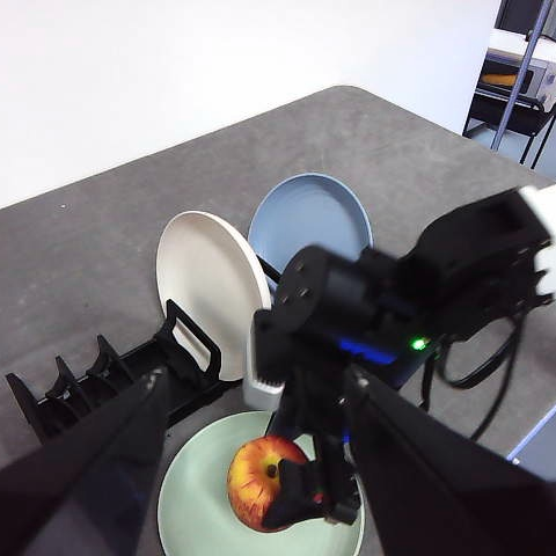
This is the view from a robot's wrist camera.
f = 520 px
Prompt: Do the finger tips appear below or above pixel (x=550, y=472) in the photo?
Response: above

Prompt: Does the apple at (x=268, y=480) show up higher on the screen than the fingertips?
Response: no

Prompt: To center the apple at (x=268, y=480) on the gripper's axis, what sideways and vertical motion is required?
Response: right by 0.8 cm, down by 21.8 cm

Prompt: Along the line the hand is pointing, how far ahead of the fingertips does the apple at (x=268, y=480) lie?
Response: approximately 21.4 cm

